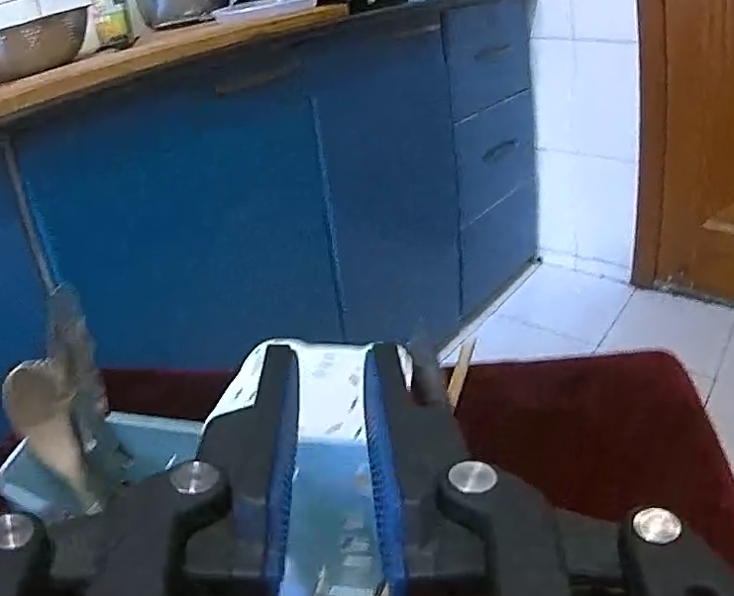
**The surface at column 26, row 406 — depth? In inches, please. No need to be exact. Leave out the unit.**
10

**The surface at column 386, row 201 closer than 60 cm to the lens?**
No.

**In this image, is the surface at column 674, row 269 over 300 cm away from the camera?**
No.

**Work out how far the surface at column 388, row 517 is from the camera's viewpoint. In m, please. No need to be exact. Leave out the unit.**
0.08

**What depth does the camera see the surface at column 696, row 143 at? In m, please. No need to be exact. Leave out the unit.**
1.26

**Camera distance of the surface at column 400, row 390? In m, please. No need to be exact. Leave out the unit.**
0.11

